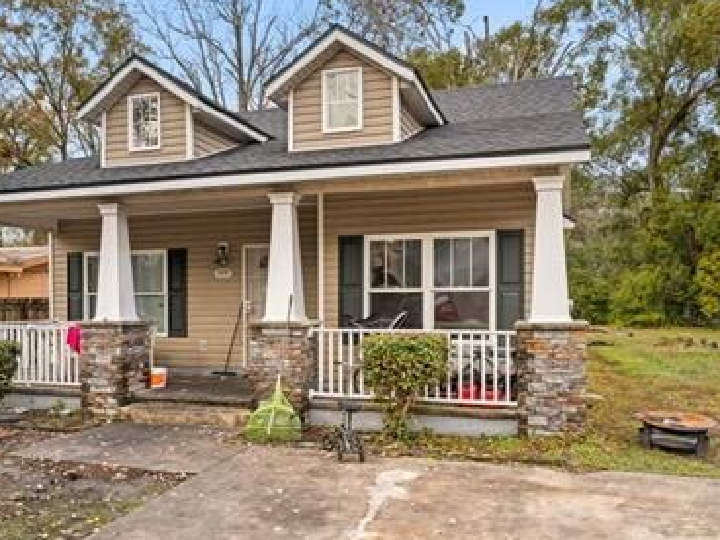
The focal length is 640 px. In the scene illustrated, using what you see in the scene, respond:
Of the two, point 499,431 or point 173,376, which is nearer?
point 499,431

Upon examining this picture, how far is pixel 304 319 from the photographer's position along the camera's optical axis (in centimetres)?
747

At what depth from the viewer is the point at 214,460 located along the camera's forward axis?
599 centimetres

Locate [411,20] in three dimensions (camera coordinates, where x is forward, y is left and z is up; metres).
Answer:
(24.69, -1.83, 9.26)

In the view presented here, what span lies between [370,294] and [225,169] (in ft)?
8.94

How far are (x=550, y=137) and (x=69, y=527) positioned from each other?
19.4 ft

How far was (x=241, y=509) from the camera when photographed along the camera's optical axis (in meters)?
4.66

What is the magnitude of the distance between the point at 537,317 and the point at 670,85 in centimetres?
2104

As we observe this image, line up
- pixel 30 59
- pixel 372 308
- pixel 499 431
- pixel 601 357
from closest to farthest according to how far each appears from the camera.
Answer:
pixel 499 431 < pixel 372 308 < pixel 601 357 < pixel 30 59

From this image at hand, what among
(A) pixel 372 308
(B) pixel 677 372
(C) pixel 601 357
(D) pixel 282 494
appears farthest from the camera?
(C) pixel 601 357

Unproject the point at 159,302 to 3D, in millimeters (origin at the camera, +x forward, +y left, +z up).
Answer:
(10165, 3303, -532)

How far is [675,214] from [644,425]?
18.0 m

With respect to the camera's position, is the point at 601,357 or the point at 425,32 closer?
the point at 601,357

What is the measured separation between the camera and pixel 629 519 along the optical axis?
4.68 metres

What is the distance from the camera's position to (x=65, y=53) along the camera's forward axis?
22.1m

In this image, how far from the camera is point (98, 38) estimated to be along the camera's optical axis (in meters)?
22.3

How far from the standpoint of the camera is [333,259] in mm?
9240

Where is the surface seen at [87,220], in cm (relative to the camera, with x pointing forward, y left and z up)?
(1020, 452, 82)

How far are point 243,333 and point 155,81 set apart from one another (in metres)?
3.92

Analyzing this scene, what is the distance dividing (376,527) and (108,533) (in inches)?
72.6

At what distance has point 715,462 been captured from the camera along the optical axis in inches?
254

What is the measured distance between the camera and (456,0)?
2497cm
